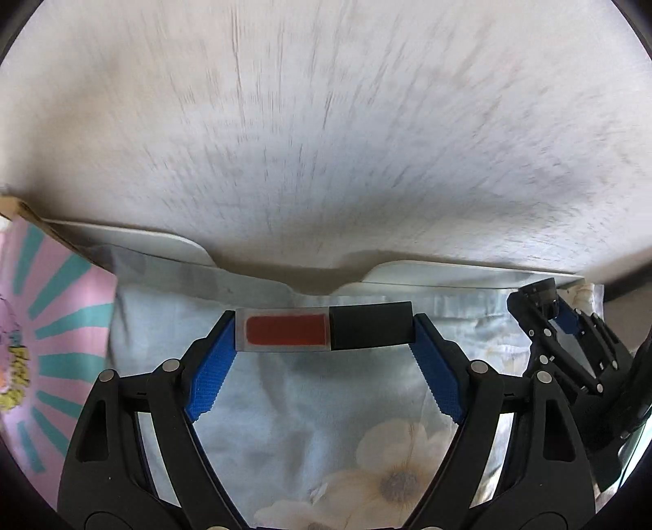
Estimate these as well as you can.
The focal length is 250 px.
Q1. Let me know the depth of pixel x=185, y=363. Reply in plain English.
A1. Maybe 0.070 m.

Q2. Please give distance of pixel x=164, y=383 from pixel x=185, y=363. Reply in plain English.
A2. It's about 0.012 m.

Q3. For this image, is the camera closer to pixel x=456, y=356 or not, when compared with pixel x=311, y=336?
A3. Yes.

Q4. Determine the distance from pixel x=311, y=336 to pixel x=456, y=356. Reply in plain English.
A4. I'd say 0.061 m.

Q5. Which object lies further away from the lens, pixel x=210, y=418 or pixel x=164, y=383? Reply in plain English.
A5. Pixel x=210, y=418 is deeper.

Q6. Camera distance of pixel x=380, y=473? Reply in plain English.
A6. About 0.141 m.

